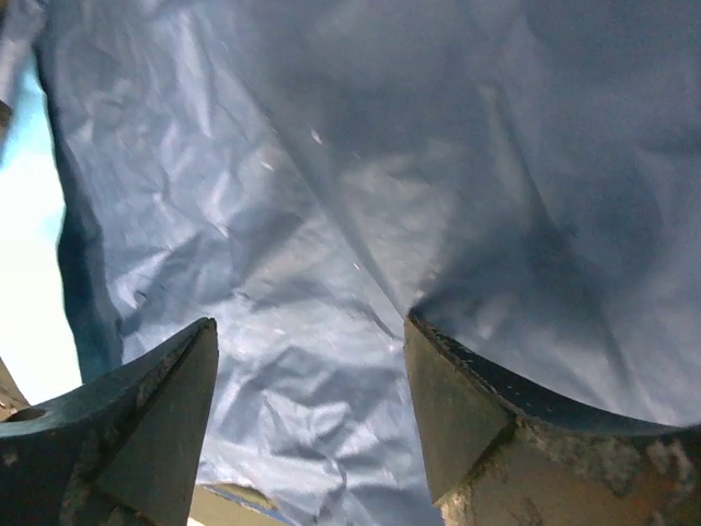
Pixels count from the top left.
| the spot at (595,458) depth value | 51 millimetres |
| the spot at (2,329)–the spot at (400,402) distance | 281 millimetres |
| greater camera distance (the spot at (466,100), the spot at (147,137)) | The spot at (147,137) |
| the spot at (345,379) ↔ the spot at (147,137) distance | 111 millimetres |
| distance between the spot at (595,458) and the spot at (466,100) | 83 millimetres |
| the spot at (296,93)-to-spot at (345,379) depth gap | 51 millimetres |
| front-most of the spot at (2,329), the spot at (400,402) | The spot at (400,402) |
